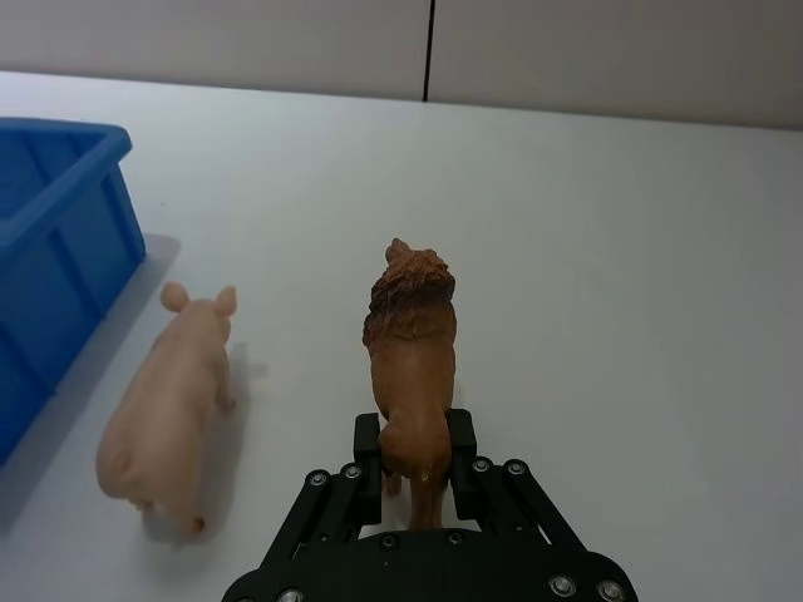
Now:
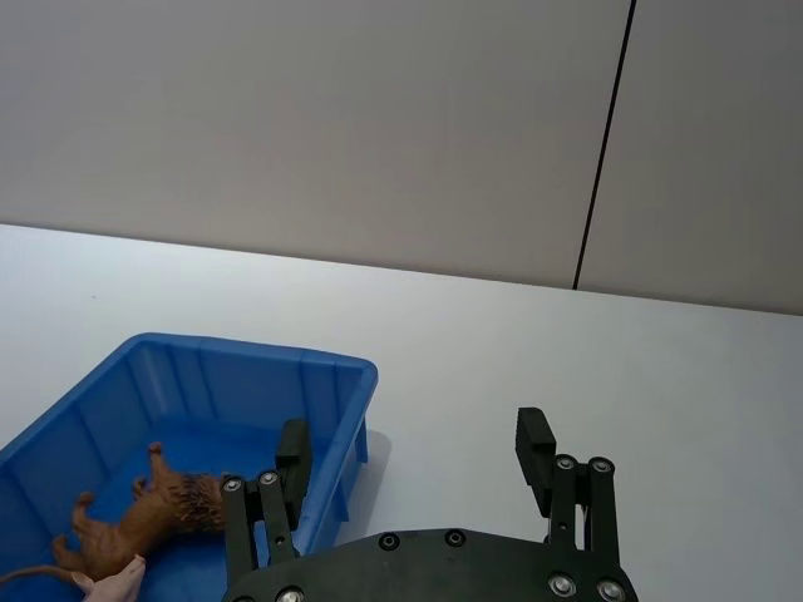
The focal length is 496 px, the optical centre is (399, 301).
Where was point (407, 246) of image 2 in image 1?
[230, 57]
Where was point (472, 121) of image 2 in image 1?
out of view
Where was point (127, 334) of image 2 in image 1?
out of view
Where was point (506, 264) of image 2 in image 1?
[346, 75]
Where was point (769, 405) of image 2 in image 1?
[601, 194]
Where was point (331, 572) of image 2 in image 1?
on the gripper
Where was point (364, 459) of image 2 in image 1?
[138, 259]
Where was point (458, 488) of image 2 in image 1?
[252, 281]
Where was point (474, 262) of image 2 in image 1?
[311, 75]
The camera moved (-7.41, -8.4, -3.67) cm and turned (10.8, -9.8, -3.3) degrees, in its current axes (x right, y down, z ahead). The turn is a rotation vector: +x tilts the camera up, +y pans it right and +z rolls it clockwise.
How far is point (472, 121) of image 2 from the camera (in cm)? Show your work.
In image 1: out of view, so can't triangulate
Estimated depth ≈ 47.8 cm
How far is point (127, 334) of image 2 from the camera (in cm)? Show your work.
In image 1: out of view, so can't triangulate
Estimated depth ≈ 46.7 cm
